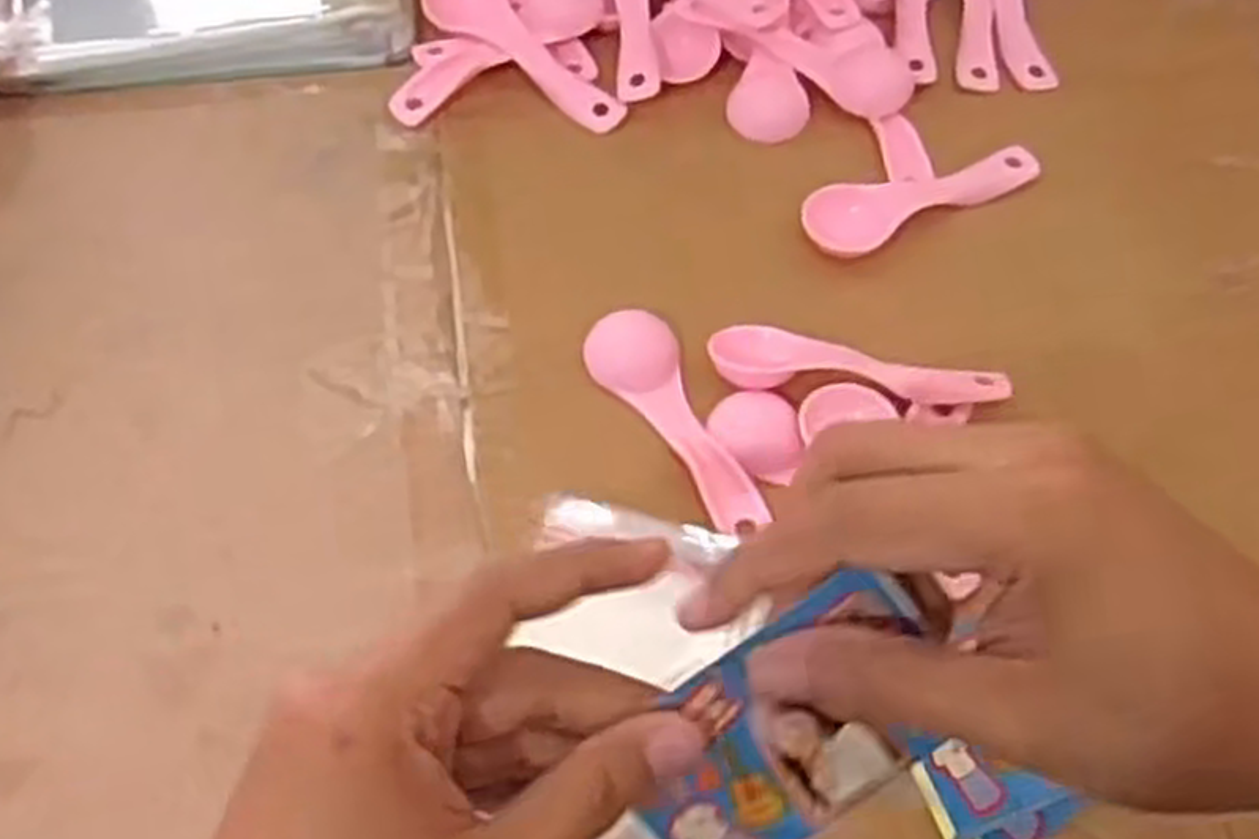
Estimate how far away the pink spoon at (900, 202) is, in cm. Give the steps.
Edges: (800, 224), (1040, 175)
Actual size parallel to the image plane ≈ 10.2 cm
Size in the image = √((1040 - 800)² + (224 - 175)²) = 245 px
Focal length ≈ 1260 px
Depth = focal length · actual size / size in the image = 1260 · 10.2 / 245 = 52.5 cm
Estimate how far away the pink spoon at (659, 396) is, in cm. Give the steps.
Edges: (600, 319), (765, 521)
Actual size parallel to the image plane ≈ 9.7 cm
Size in the image = √((765 - 600)² + (521 - 319)²) = 261 px
Depth = focal length · actual size / size in the image = 1260 · 9.7 / 261 = 46.8 cm
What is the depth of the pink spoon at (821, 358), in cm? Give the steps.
Edges: (708, 353), (1011, 384)
Actual size parallel to the image plane ≈ 11.5 cm
Size in the image = √((1011 - 708)² + (384 - 353)²) = 305 px
Depth = focal length · actual size / size in the image = 1260 · 11.5 / 305 = 47.5 cm
